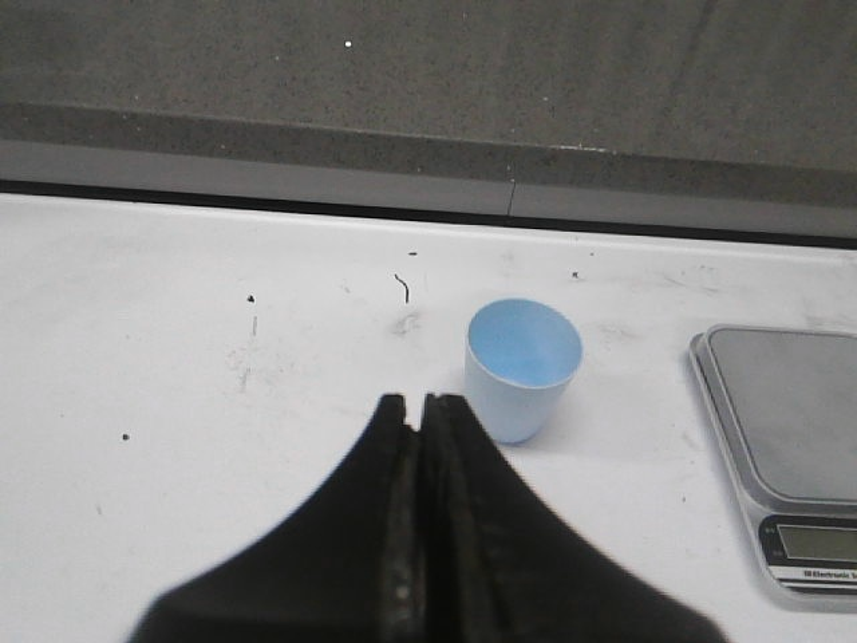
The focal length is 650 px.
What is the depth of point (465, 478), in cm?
9.1
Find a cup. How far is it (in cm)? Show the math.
Pixel: (525, 348)
Edges: (467, 340), (560, 395)
Size in the image = sqrt((560 - 467)**2 + (395 - 340)**2) = 108 px
Physical size ~ 7.4 cm
Distance from the camera = focal length * physical size / size in the image = 650 * 7.4 / 108 = 44.5 cm
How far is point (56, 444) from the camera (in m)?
0.432
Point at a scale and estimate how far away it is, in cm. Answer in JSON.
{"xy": [781, 387], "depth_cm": 46.9}
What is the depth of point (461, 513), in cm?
8.4
